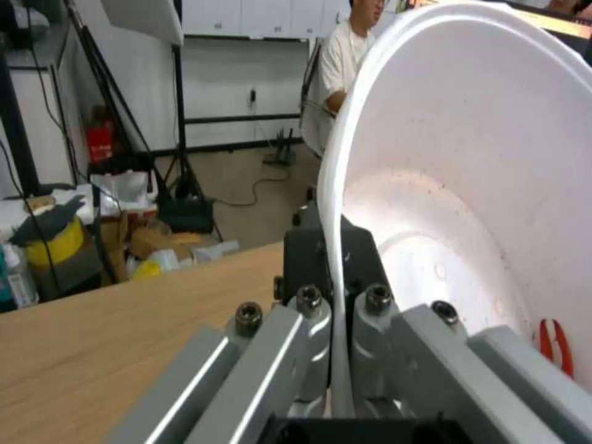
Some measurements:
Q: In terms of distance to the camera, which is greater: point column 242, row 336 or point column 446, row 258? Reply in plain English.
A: Point column 446, row 258 is further.
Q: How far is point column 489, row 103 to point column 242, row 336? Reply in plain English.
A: About 20.3 centimetres, straight-line.
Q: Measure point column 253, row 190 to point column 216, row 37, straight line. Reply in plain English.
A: It comes to 97.1 centimetres.
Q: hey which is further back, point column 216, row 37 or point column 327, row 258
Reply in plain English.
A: Point column 216, row 37 is the farther one.
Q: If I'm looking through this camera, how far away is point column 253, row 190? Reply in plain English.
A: 262.7 centimetres.
